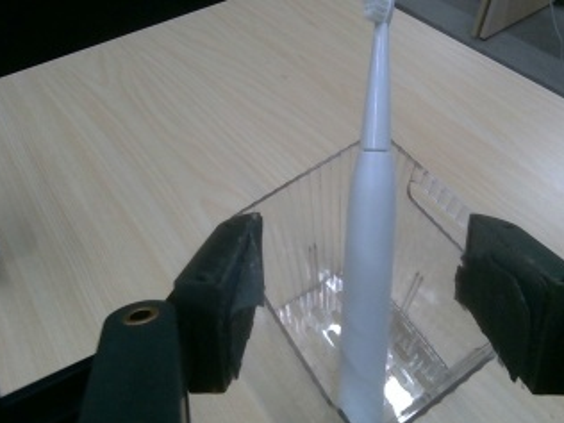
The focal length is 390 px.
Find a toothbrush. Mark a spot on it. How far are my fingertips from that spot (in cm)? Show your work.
Where the fingertips would meet: pixel (358, 236), depth ~ 11.2 cm
Toothbrush: pixel (372, 211), depth ~ 18.0 cm
Forward = object depth - fingertip depth = 18.0 - 11.2 = 6.8 cm
Right of the fingertips ~ 1.2 cm
Down from the fingertips ~ -0.8 cm
Total distance = sqrt(forward**2 + right**2 + down**2) = sqrt(6.8**2 + 1.2**2 + (-0.8)**2) = 7.0 cm
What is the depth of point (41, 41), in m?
0.483
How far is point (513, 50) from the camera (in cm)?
156.7
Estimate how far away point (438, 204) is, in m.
0.184
